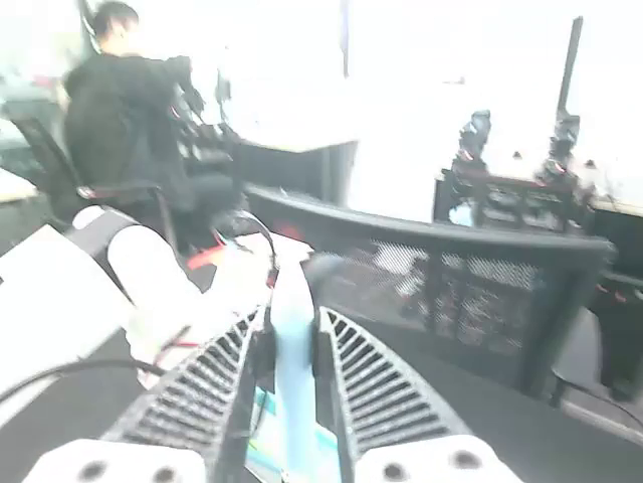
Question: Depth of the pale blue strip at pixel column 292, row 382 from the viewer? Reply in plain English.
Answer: The depth of the pale blue strip at pixel column 292, row 382 is 0.133 meters.

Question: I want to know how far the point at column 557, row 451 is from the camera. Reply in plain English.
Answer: From where the picture was taken, the point at column 557, row 451 is about 0.447 meters away.

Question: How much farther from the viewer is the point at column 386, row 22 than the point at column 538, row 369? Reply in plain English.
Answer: The camera's distance to the point at column 386, row 22 is greater than its distance to the point at column 538, row 369 by 1.618 meters.

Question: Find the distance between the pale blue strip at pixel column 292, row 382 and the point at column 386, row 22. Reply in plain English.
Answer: In the real scene, the pale blue strip at pixel column 292, row 382 and the point at column 386, row 22 are separated by 2.333 meters, point to point.

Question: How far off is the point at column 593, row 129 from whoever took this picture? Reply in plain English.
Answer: The image puts the point at column 593, row 129 at a depth of 1.593 meters.

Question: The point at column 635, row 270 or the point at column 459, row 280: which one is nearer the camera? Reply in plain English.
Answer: Of the point at column 635, row 270 and the point at column 459, row 280, the one in front from the camera's view is the point at column 459, row 280.

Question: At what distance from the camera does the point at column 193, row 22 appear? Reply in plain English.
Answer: The z-distance from the camera to the point at column 193, row 22 is 2.830 meters.

